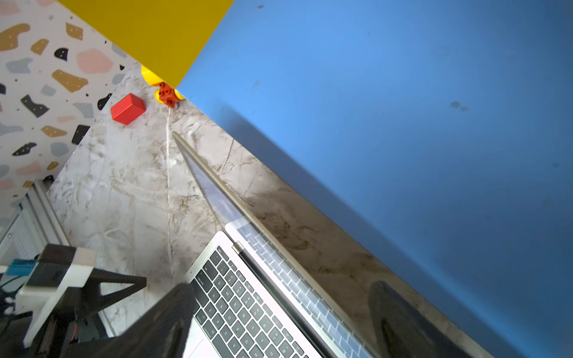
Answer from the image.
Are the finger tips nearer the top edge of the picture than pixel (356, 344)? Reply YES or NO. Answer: YES.
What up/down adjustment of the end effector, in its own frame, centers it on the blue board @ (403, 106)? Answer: For the arm to point straight at the blue board @ (403, 106), its up/down shift in the gripper's frame is 6.7 cm up.
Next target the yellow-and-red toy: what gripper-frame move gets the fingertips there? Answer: 21.6 cm to the left, 4.8 cm up and 33.1 cm forward to reach the yellow-and-red toy.
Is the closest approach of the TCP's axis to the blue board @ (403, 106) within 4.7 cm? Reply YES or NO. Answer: NO
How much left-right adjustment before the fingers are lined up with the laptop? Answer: Roughly 2.3 cm to the left for the laptop.
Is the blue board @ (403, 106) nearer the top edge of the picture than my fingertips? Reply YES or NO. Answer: YES.
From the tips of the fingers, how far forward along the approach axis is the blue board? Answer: Roughly 8.4 cm.
